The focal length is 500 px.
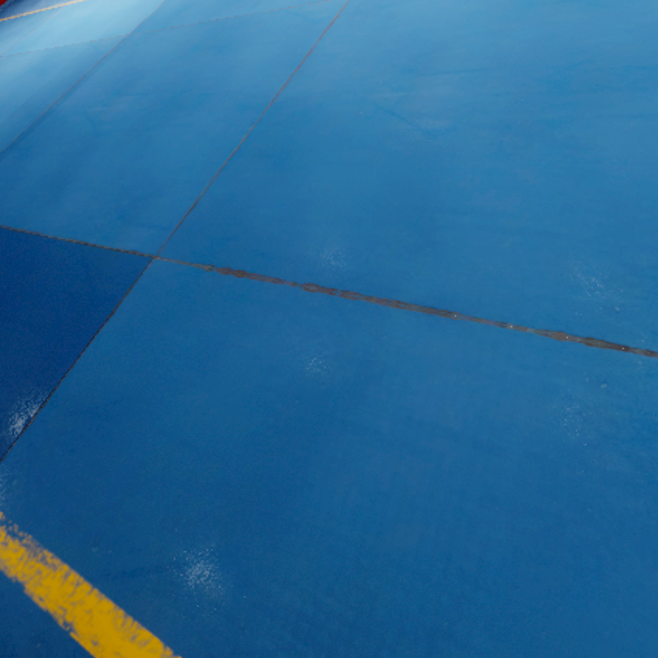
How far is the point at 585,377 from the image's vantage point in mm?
2328

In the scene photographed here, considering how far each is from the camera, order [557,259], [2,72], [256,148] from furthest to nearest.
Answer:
1. [2,72]
2. [256,148]
3. [557,259]

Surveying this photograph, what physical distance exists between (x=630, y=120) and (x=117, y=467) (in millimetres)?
3693

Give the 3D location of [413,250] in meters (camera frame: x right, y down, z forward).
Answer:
(0.51, -0.49, 3.03)

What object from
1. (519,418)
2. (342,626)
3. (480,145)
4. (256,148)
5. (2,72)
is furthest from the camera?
(2,72)

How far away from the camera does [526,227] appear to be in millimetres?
2864

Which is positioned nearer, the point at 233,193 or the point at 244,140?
the point at 233,193

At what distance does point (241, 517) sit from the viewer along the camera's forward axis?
2.46 m

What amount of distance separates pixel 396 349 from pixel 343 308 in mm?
440

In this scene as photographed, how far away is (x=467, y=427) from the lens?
2365 mm

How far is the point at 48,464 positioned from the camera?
117 inches

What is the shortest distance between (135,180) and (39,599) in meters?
3.45

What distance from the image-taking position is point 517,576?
2022mm

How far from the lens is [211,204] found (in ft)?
13.0

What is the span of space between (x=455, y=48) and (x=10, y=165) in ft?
17.5

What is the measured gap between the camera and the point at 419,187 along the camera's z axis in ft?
10.9

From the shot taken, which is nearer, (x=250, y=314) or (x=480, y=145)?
(x=250, y=314)

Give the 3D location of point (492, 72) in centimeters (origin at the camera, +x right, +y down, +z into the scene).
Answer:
(127, -201, 376)

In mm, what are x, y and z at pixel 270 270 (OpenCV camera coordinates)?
(-398, -405, 3308)

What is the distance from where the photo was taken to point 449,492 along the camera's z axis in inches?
88.4

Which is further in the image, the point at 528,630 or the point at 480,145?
the point at 480,145

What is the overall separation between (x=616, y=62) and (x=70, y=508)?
447 cm

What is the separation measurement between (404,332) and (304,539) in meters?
1.12
